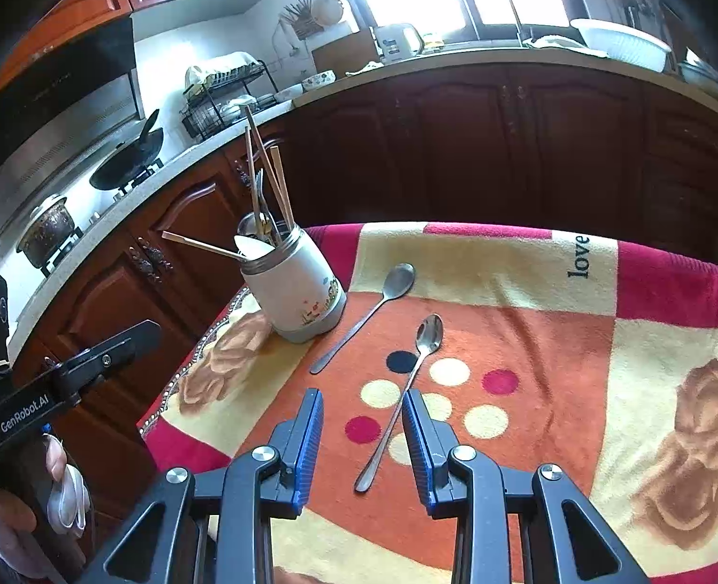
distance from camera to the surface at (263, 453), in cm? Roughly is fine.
7 centimetres

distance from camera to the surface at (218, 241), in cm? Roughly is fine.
87 centimetres

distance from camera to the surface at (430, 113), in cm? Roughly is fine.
82 centimetres

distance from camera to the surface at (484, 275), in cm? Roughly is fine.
32 centimetres

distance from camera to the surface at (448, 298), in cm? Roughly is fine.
33 centimetres

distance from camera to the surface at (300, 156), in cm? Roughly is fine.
111 centimetres

